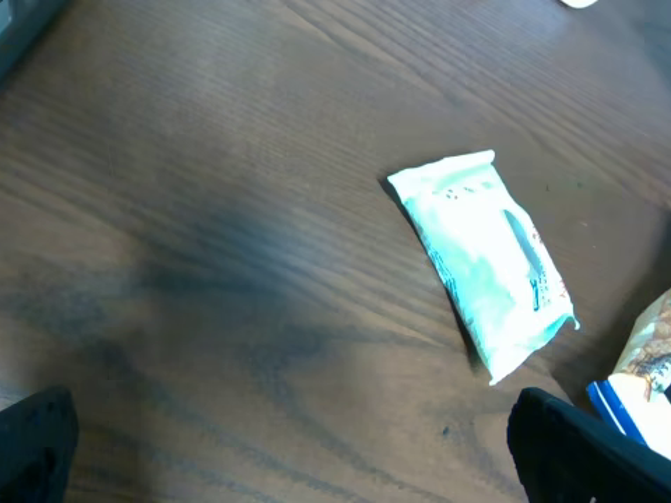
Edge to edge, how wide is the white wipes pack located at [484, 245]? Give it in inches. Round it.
Close to 2 in.
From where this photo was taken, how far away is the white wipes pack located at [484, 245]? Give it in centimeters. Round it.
Estimated at 25 cm.
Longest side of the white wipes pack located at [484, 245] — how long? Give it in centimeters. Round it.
12 cm or so.
